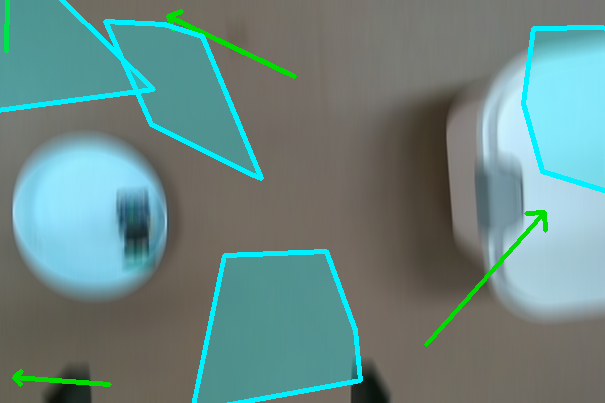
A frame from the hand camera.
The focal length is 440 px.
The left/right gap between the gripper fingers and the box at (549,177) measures 27.0 centimetres right.
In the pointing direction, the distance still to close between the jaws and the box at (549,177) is 22.5 centimetres.
